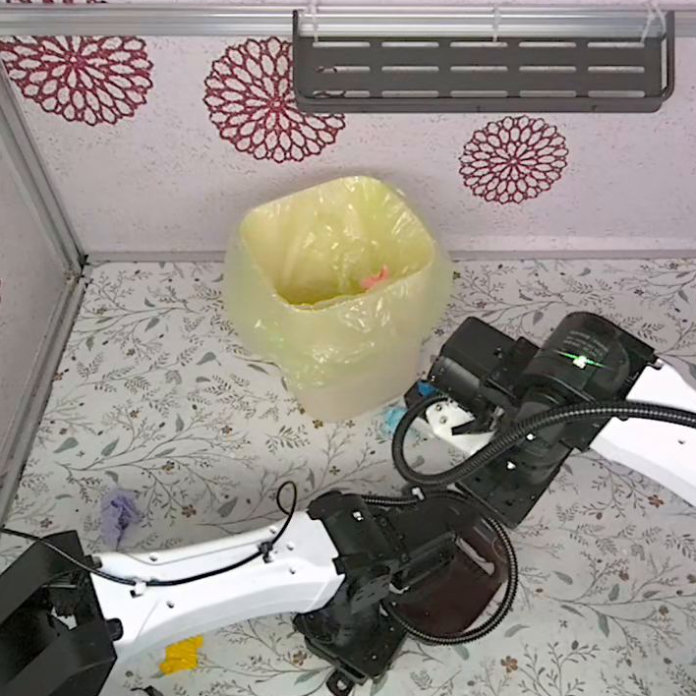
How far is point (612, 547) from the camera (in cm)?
92.2
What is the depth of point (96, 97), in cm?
103.9
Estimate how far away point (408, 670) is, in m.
0.826
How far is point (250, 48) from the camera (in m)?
0.988
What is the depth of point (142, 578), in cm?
46.5
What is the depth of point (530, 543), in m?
0.923
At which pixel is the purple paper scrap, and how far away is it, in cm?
(120, 512), 92.9 cm
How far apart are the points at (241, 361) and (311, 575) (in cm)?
60.9
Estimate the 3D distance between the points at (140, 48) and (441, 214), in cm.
52.5
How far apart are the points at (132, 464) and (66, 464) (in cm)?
9.0
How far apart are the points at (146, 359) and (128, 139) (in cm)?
33.1
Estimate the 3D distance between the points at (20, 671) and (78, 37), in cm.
82.2
